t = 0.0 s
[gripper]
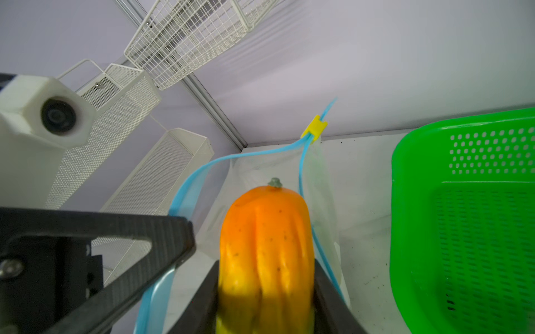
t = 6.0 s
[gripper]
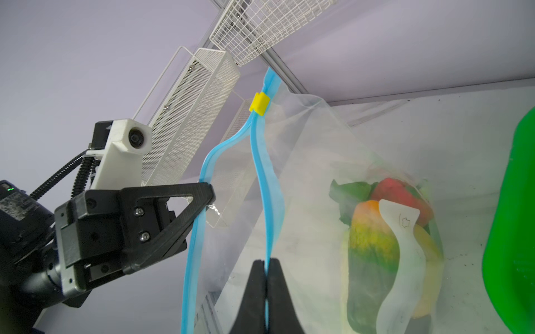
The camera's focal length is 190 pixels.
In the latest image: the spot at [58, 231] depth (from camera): 140 mm
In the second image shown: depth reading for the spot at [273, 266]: 85 mm
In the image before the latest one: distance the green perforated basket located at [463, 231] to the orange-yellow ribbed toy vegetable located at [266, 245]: 333 mm
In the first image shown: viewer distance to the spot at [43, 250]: 84 mm
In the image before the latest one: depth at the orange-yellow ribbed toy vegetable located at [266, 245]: 70 mm
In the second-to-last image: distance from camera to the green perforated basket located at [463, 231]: 255 mm
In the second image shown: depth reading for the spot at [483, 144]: 303 mm
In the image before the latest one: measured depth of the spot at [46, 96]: 106 mm
